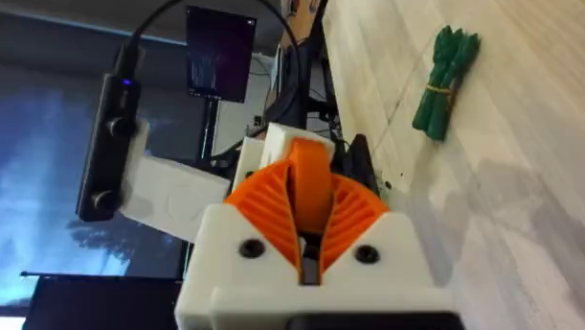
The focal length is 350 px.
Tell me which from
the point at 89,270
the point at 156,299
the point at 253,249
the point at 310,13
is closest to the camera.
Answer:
the point at 253,249

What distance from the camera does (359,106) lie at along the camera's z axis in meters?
0.54

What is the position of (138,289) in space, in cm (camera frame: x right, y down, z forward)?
(-76.0, 61.3, 176.0)

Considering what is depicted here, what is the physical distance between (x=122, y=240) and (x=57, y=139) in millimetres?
861

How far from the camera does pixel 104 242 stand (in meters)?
2.43

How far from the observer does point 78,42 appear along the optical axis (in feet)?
9.22

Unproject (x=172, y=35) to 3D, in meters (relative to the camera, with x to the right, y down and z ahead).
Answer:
(-1.088, -1.175, 3.193)

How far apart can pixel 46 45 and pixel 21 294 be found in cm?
181.3

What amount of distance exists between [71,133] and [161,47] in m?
1.12

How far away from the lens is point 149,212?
0.983 feet

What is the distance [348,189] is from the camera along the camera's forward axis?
0.17 meters

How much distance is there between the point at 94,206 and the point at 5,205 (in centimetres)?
265.0

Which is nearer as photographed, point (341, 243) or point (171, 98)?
point (341, 243)

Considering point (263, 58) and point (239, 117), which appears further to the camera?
point (239, 117)

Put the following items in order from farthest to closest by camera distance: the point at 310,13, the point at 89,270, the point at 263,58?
the point at 89,270, the point at 263,58, the point at 310,13

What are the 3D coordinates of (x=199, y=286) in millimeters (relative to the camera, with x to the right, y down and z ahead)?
(-33, 43, 125)

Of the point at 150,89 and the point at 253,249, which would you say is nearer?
the point at 253,249

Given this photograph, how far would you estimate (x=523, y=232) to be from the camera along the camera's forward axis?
9.26 inches

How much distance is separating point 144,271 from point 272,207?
2.60 m

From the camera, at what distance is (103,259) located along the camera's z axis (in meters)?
2.41

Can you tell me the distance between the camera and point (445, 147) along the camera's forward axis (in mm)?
326

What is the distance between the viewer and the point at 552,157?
220 millimetres
